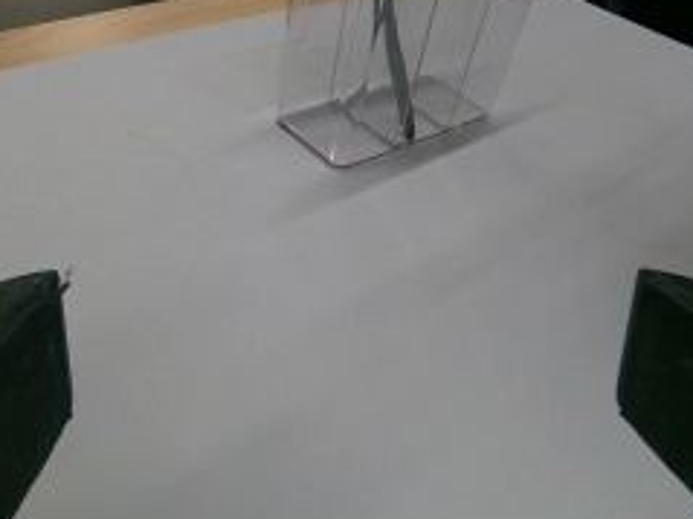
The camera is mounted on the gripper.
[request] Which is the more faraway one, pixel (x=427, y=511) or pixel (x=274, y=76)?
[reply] pixel (x=274, y=76)
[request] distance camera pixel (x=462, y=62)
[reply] 0.341 m
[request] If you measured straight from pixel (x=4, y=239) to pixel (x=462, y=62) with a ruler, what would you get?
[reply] 0.244 m
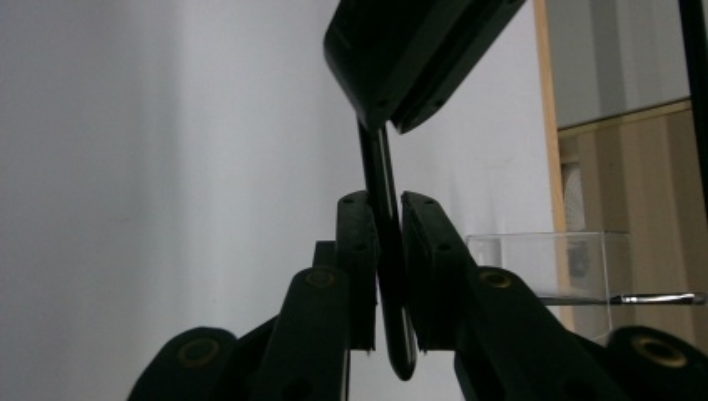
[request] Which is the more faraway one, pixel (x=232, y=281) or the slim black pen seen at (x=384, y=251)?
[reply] pixel (x=232, y=281)
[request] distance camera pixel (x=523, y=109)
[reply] 0.404 m
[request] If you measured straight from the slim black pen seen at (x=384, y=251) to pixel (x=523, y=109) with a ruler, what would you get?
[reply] 0.384 m
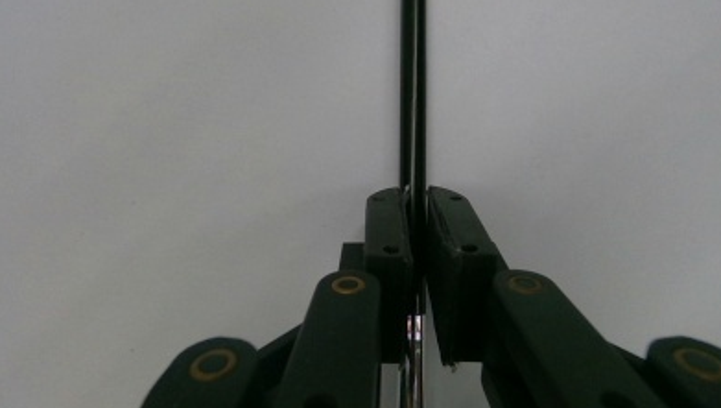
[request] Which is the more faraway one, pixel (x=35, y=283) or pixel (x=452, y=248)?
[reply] pixel (x=35, y=283)
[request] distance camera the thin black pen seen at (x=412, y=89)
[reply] 0.113 m
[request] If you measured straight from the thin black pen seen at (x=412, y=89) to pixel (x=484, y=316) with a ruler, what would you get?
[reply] 0.067 m
